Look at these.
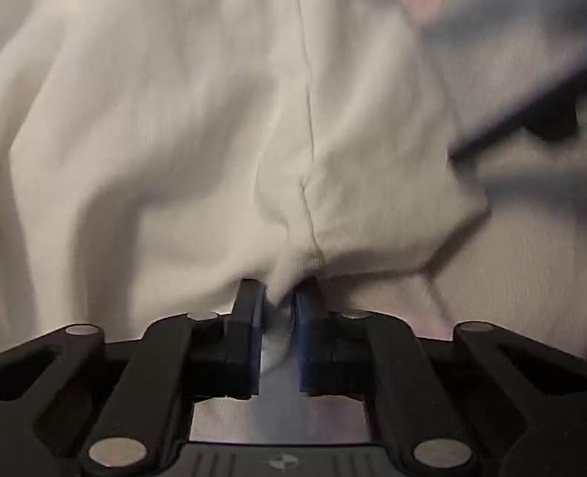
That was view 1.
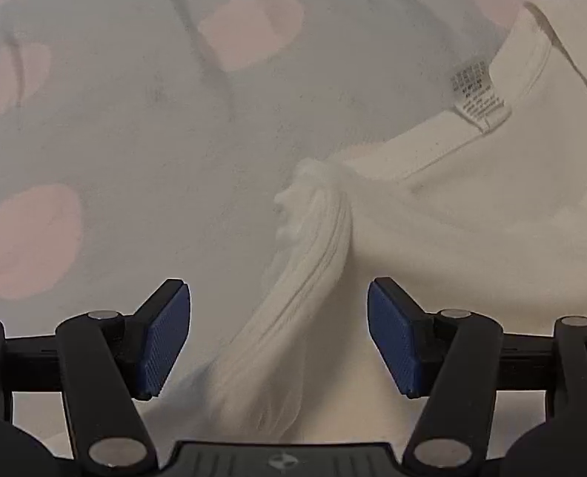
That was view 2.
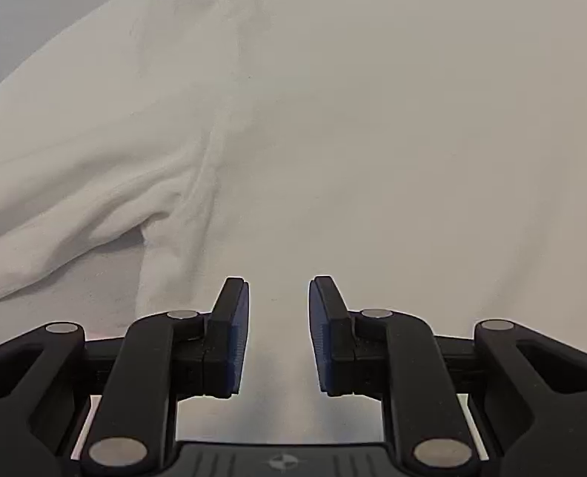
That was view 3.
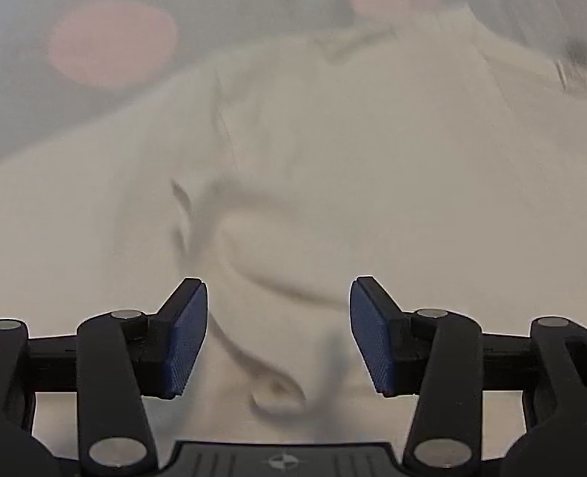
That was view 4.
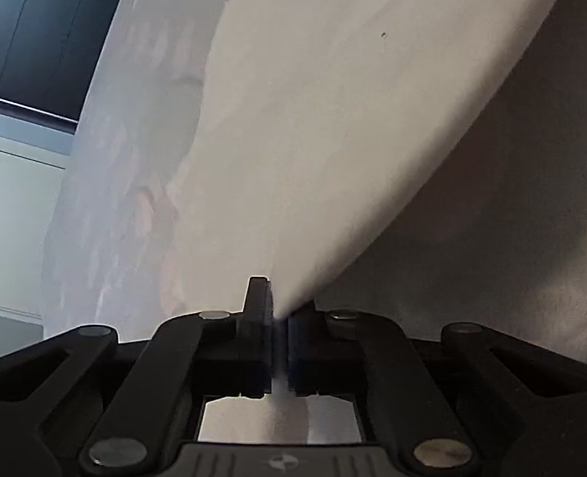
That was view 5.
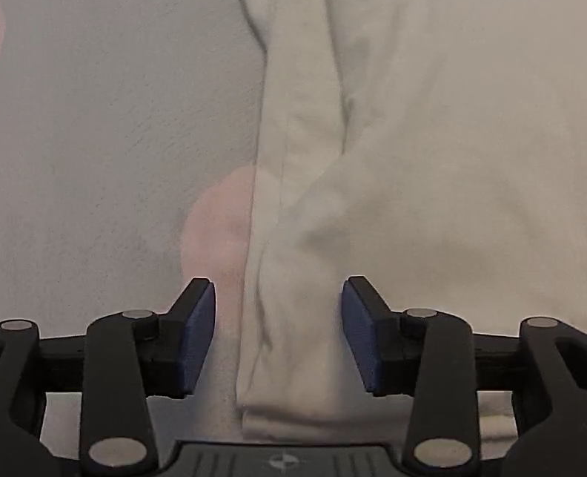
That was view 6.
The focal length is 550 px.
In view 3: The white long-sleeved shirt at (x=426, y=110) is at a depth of 27.7 centimetres.
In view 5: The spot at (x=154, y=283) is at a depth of 47.4 centimetres.
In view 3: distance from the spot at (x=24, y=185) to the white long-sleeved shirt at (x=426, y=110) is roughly 20.5 centimetres
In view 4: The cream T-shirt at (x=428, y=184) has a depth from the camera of 26.4 centimetres.
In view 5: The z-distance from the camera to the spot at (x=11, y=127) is 219.9 centimetres.
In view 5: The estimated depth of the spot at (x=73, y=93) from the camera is 230.7 centimetres.
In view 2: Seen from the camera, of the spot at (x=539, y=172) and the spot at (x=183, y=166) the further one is the spot at (x=183, y=166).
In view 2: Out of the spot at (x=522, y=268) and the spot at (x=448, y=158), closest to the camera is the spot at (x=522, y=268).
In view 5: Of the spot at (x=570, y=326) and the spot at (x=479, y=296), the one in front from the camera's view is the spot at (x=570, y=326).
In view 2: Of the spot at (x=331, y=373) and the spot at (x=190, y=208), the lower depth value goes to the spot at (x=331, y=373).
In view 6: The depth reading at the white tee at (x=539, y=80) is 19.4 centimetres.
